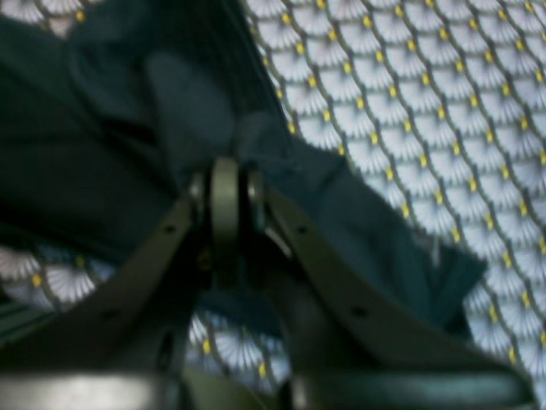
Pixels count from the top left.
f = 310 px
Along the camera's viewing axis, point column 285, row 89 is 23 centimetres out.
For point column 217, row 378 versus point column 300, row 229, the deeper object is point column 217, row 378.
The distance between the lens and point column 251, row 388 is 20 centimetres.
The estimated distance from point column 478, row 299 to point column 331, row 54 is 20 centimetres.
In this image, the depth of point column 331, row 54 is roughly 24 centimetres.
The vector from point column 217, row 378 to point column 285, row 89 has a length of 20 centimetres.
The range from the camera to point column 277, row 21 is 23 centimetres.
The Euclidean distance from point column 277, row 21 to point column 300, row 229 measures 21 centimetres.
